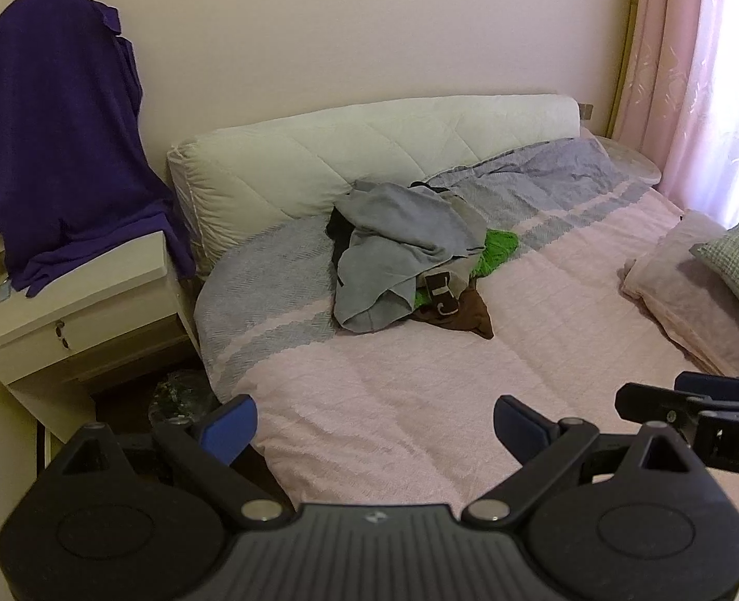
- How much distance lies between the bed near (386,391) and the point at (632,138), point to point in cm?
- About 155.7 centimeters
- Which of the point at (604,174) and the bed near (386,391) is the camera farther from?
- The point at (604,174)
- What distance separates the point at (347,464) from the camera in cm?
- About 49.7 centimeters
- quick q: the point at (632,138) under 53 centimeters from the cam? Yes or no?
- No
- Depth of the point at (284,336) from the viewer in cm?
- About 65.4 centimeters
- Estimate the true distance between the point at (594,208) and the point at (365,438). (in cm)
- About 99.9 centimeters
- Which is farther away in this picture, the point at (594,208) or the point at (365,438)?
- The point at (594,208)
- distance camera the point at (450,571)
(in cm)
- About 4.7 centimeters
